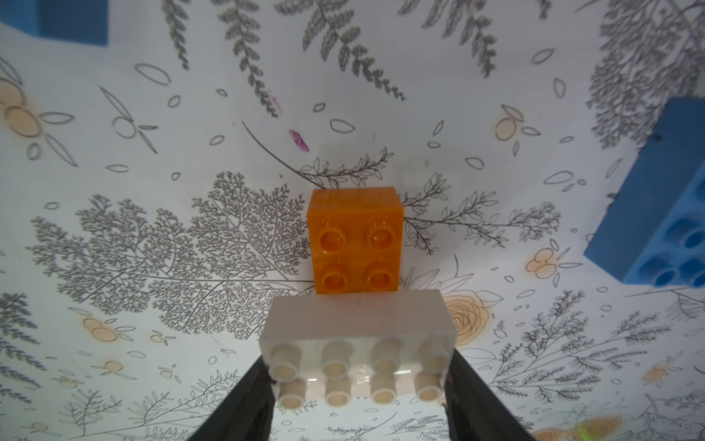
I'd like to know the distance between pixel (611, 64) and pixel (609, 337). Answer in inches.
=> 5.6 in
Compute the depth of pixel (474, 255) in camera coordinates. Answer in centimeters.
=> 11.0 cm
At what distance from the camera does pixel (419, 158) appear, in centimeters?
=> 8.9 cm
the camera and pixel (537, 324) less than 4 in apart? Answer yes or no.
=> no
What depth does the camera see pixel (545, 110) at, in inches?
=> 3.3 in
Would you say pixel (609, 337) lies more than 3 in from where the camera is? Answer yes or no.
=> yes
